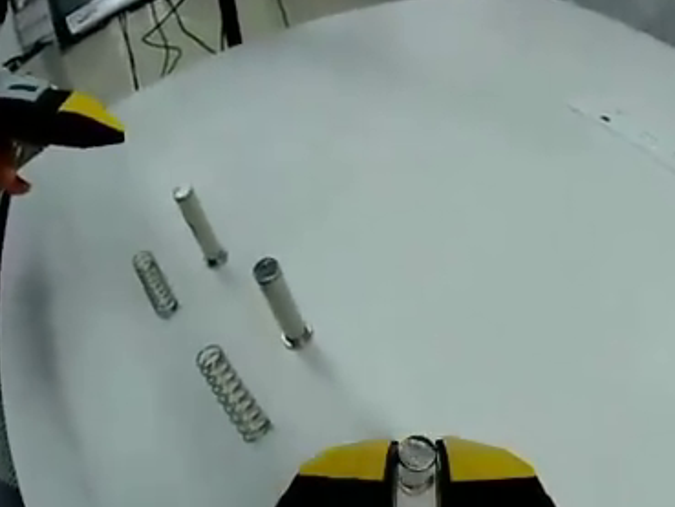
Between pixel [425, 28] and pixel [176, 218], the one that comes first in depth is pixel [176, 218].
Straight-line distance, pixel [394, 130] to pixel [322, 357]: 8.3in.
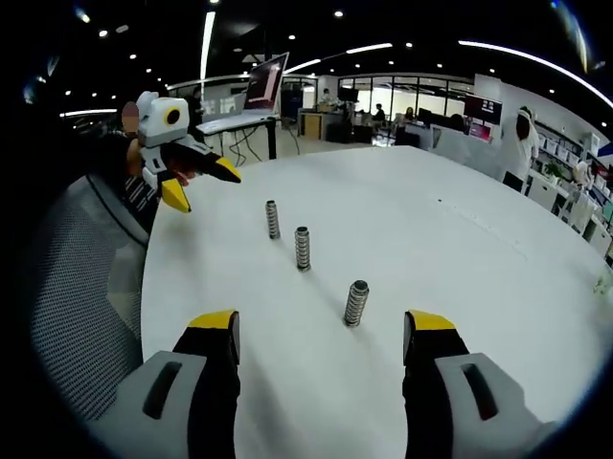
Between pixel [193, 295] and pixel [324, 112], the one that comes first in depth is pixel [193, 295].
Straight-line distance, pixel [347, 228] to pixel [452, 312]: 7.9in.
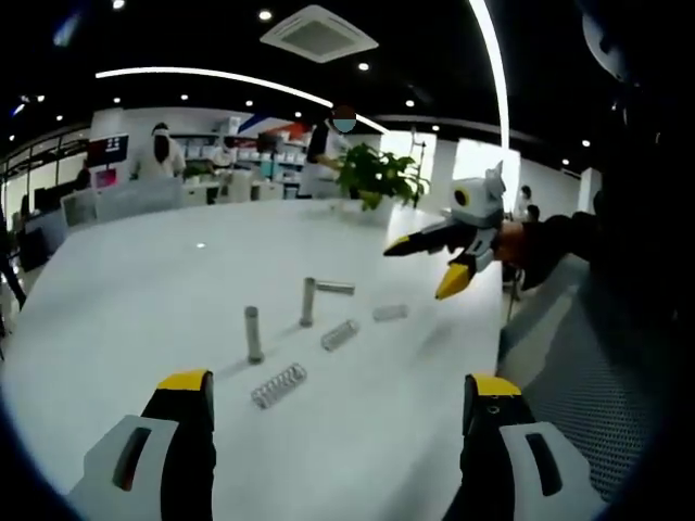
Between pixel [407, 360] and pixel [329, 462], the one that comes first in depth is pixel [329, 462].
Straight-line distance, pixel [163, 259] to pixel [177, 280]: 4.6in.
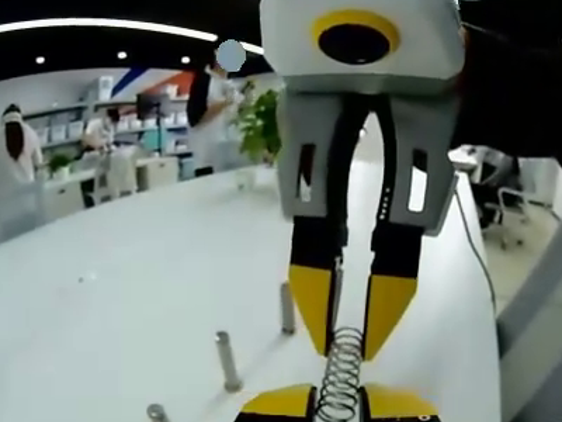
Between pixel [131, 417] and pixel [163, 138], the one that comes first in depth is pixel [131, 417].
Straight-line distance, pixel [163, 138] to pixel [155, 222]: 157.0in.
